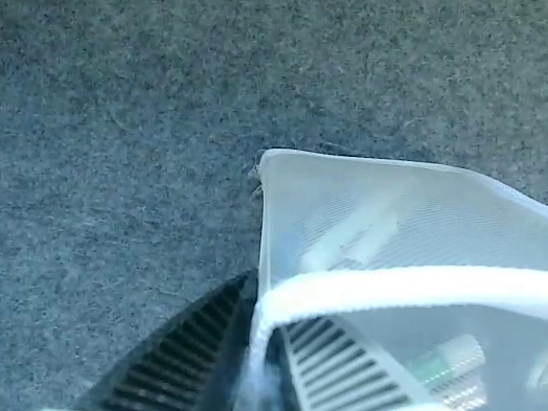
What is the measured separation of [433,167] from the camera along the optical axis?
0.995 ft

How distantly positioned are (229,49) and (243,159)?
7.2cm

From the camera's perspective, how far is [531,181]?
0.993ft

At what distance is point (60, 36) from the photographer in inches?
12.08

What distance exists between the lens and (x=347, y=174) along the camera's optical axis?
29.2 cm

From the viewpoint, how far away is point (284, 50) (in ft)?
1.007

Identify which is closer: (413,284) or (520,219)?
(413,284)

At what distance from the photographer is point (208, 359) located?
0.326 feet

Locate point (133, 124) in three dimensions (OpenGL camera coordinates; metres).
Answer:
(-0.089, 0.051, -0.302)

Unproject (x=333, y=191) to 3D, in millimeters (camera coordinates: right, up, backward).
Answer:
(34, 8, -273)

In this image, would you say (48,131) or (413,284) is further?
(48,131)

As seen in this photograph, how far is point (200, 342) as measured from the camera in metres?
0.105

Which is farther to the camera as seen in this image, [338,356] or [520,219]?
[520,219]

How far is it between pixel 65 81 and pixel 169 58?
68 mm

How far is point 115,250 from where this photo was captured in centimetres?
29.4

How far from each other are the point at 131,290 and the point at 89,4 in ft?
0.607

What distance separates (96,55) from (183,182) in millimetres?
99

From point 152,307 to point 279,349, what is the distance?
0.197 metres

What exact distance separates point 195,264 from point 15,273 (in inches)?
4.37

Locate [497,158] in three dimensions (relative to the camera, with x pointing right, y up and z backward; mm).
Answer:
(142, 30, -304)

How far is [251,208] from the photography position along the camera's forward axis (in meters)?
0.297
